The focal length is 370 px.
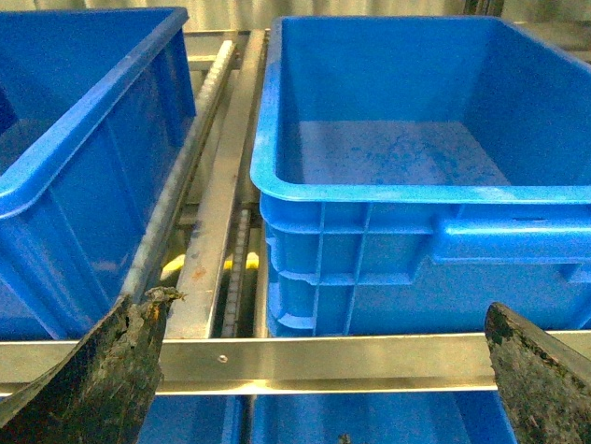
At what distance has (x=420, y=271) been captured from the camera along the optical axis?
25.1 centimetres

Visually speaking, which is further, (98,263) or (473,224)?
(98,263)

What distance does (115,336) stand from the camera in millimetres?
80

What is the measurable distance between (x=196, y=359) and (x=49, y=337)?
12.2 centimetres

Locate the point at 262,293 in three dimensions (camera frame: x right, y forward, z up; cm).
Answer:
(-3.1, 35.6, -6.8)

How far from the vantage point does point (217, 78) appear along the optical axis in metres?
0.825

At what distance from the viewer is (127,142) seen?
368 mm

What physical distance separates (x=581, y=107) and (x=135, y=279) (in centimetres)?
48.7

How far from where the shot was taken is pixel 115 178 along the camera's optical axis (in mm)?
345

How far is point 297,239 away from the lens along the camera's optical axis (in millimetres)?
237

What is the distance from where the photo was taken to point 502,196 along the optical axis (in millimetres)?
202

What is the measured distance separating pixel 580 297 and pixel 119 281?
40.0 cm

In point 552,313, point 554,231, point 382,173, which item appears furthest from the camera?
point 382,173

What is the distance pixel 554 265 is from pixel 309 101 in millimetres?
455

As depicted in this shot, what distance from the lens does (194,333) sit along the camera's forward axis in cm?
30.5

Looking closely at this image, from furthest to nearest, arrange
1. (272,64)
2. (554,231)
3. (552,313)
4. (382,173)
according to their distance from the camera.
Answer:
(382,173) > (272,64) > (552,313) > (554,231)

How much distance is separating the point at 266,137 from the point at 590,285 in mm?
256

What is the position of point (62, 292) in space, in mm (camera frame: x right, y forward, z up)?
(-176, 277, -53)

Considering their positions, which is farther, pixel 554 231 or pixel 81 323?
pixel 81 323

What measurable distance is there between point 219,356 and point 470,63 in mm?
552

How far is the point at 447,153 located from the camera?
0.555 m

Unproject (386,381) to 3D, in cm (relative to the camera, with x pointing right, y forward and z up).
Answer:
(8.2, 33.0, -14.3)

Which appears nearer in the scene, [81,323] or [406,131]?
[81,323]
